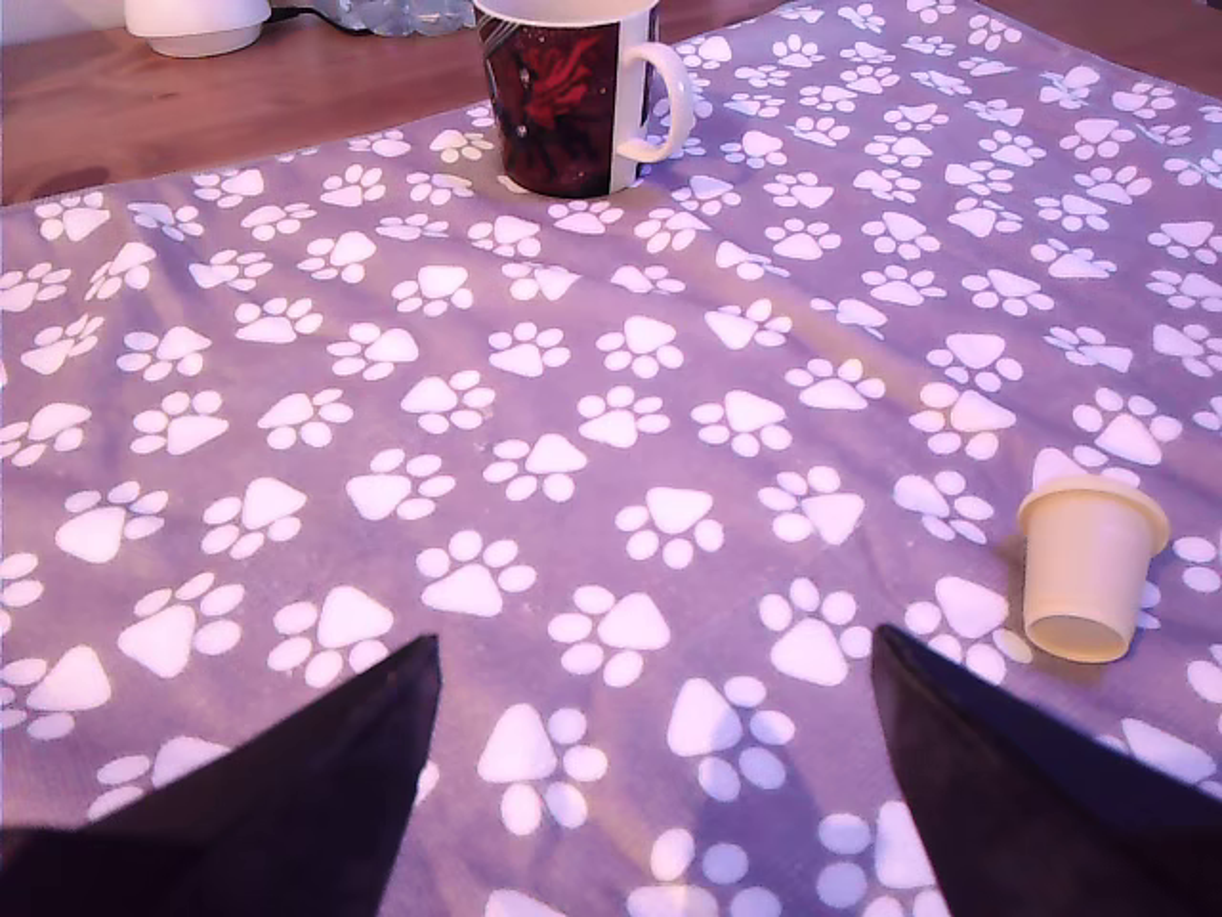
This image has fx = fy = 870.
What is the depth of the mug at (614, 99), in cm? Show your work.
True span ≈ 9.2 cm
Opposite edges: (491, 99), (692, 99)
Span in pixels = 692 - 491 = 201 px
Depth = focal length · true span / span in pixels = 870 · 9.2 / 201 = 39.8 cm
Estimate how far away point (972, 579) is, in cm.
25.2
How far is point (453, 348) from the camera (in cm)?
33.0
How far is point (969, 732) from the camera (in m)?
0.099
